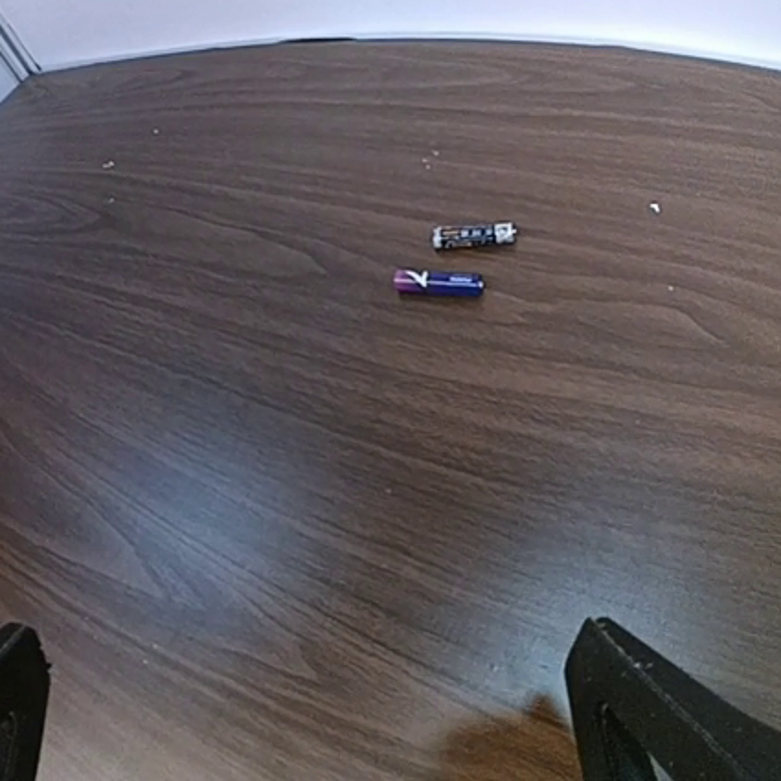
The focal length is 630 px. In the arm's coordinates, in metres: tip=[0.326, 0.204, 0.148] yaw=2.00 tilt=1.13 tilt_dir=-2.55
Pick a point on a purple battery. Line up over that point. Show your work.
Purple battery: at (407, 280)
Spot straight below the gripper: (439, 716)
Error right in the image ≈ 0.011 m (measured in the arm's xy plane; from this camera angle, the point appears left of the landing spot)
Error up in the image ≈ 0.196 m
Image right, in the arm's axes = (cos(yaw), sin(yaw)) = (cos(2.00), sin(2.00)) = (-0.416, 0.909)
Image up, in the arm's axes = (-sin(yaw), cos(yaw)) = (-0.909, -0.416)
Move = error right · image right + error up · image up = 0.011 · (-0.416, 0.909) + 0.196 · (-0.909, -0.416) = (-0.183, -0.072) m
Target = tip + move = (0.326, 0.204) + (-0.183, -0.072) = (0.143, 0.132) m
Distance to move = √((-0.183)² + (-0.072)²) = 0.197 m
Lined up to begin with (within 0.02 m)? 0.197 ≥ 0.02, so no
